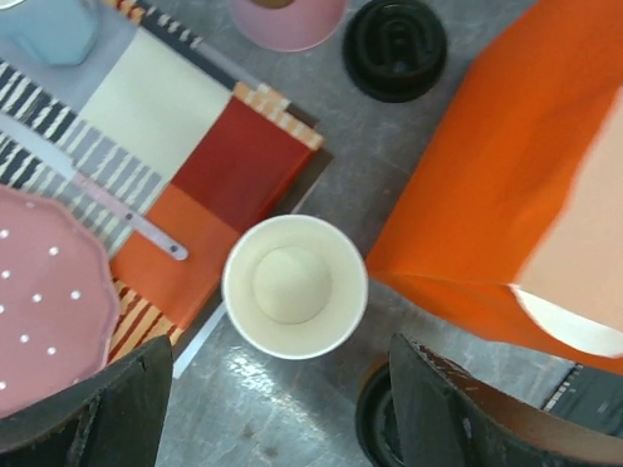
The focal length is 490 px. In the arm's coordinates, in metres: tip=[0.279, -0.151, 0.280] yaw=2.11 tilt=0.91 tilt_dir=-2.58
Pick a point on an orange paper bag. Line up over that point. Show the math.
Orange paper bag: pixel (530, 232)
Spot straight below the gripper: (291, 314)
Error right in the image ≈ 0.084 m
Error up in the image ≈ 0.035 m
Image right, in the arm's axes = (cos(yaw), sin(yaw)) = (cos(2.11), sin(2.11)) = (-0.513, 0.858)
Image up, in the arm's axes = (-sin(yaw), cos(yaw)) = (-0.858, -0.513)
Move = error right × image right + error up × image up = 0.084 × (-0.513, 0.858) + 0.035 × (-0.858, -0.513) = (-0.073, 0.054) m
Goal = tip + move = (0.279, -0.151) + (-0.073, 0.054) = (0.206, -0.097) m
Distance to move = √((-0.073)² + 0.054²) = 0.091 m
Lined up before the move (within 0.02 m)? 0.091 ≥ 0.02, so no
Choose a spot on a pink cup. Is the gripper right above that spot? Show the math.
Pink cup: pixel (295, 28)
Spot straight below the gripper: (291, 314)
Error right in the image ≈ 0.005 m
Error up in the image ≈ 0.224 m
Image right, in the arm's axes = (cos(yaw), sin(yaw)) = (cos(2.11), sin(2.11)) = (-0.513, 0.858)
Image up, in the arm's axes = (-sin(yaw), cos(yaw)) = (-0.858, -0.513)
Move = error right × image right + error up × image up = 0.005 × (-0.513, 0.858) + 0.224 × (-0.858, -0.513) = (-0.195, -0.111) m
Goal = tip + move = (0.279, -0.151) + (-0.195, -0.111) = (0.084, -0.262) m
Distance to move = √((-0.195)² + (-0.111)²) = 0.224 m
Lined up (within 0.02 m)? 0.224 ≥ 0.02, so no
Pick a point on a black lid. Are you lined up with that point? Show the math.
Black lid: pixel (396, 42)
Spot straight below the gripper: (291, 314)
Error right in the image ≈ 0.088 m
Error up in the image ≈ 0.223 m
Image right, in the arm's axes = (cos(yaw), sin(yaw)) = (cos(2.11), sin(2.11)) = (-0.513, 0.858)
Image up, in the arm's axes = (-sin(yaw), cos(yaw)) = (-0.858, -0.513)
Move = error right × image right + error up × image up = 0.088 × (-0.513, 0.858) + 0.223 × (-0.858, -0.513) = (-0.236, -0.039) m
Goal = tip + move = (0.279, -0.151) + (-0.236, -0.039) = (0.043, -0.190) m
Distance to move = √((-0.236)² + (-0.039)²) = 0.239 m
Lined up (within 0.02 m)? 0.239 ≥ 0.02, so no
